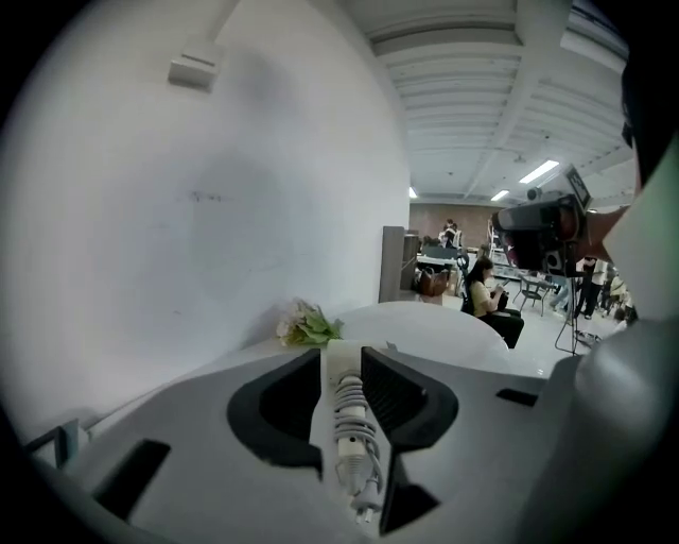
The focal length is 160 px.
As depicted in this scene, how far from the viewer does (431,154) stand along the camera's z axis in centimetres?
259.2

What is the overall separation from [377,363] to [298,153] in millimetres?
493

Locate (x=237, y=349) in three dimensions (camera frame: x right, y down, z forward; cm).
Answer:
(-23.5, 17.8, 30.9)

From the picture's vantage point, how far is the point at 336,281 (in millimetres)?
629

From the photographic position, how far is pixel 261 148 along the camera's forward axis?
0.28 metres

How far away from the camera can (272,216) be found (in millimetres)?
351

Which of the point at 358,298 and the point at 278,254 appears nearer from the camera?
the point at 278,254

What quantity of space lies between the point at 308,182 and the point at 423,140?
2940mm

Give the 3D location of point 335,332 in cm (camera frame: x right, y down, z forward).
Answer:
(-0.9, 14.1, 35.8)

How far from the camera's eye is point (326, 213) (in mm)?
515

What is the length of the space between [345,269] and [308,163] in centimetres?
42.1

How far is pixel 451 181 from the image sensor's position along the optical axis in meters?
3.62

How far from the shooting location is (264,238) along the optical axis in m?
0.34

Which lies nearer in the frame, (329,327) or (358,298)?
(329,327)

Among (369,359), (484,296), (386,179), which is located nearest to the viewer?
(369,359)

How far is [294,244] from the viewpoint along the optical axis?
1.389ft

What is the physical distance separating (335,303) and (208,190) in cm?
54.8
